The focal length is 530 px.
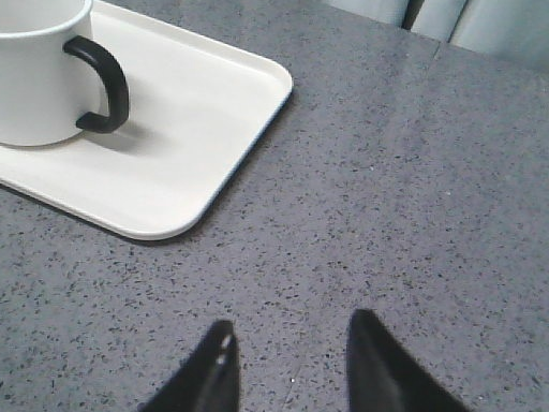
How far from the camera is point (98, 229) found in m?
0.324

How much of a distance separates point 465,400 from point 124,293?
0.631 ft

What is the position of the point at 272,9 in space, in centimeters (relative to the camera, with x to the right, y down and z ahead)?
(-0.1, -20.4, 55.1)

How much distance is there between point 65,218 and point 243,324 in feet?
0.424

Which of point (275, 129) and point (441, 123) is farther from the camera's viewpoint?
point (441, 123)

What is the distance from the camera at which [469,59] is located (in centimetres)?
53.0

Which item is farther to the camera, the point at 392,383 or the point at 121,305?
the point at 121,305

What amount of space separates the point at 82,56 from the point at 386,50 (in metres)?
0.309

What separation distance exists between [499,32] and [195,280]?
16.31 inches

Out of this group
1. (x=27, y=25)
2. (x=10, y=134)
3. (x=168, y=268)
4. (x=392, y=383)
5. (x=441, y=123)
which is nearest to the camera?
(x=392, y=383)

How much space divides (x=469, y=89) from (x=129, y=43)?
1.018 ft

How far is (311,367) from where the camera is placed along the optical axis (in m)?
0.278

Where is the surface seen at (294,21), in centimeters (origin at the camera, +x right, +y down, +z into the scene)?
(2.0, -18.6, 53.9)

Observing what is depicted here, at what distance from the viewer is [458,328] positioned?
307 mm

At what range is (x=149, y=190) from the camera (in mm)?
349

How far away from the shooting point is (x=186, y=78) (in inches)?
17.38

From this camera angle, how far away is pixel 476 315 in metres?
0.314

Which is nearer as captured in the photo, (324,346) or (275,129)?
(324,346)

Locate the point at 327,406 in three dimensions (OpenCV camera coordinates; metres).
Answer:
(0.027, 0.101, 0.265)

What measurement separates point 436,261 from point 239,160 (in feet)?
0.487

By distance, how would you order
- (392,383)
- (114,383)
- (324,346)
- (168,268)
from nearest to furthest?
(392,383)
(114,383)
(324,346)
(168,268)

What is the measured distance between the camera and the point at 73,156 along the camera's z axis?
363 mm

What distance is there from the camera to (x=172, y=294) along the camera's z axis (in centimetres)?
29.9
